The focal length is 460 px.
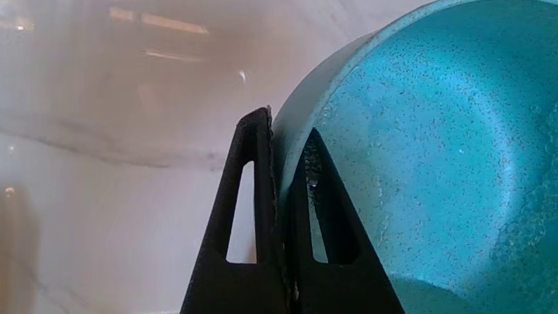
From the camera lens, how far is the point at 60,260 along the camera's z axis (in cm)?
44.8

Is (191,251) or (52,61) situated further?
(191,251)

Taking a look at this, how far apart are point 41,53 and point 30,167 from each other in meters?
0.108

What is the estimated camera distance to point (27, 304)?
0.450 m

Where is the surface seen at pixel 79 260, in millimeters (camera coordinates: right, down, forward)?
(-213, 110, 459)

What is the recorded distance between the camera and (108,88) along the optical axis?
396mm

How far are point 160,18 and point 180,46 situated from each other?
3.2cm

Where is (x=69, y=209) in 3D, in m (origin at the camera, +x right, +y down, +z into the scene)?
(-0.209, 0.053, 0.429)

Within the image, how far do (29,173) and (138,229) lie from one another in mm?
130

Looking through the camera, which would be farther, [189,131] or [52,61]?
[189,131]

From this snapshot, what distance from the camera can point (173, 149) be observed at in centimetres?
45.7

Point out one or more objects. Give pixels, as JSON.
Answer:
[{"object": "teal bowl", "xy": [480, 189]}]

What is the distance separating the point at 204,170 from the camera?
484mm

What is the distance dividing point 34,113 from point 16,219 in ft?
0.362

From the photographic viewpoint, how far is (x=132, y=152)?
0.436 meters

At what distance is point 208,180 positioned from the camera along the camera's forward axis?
492 mm

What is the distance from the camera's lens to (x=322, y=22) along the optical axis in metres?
0.477
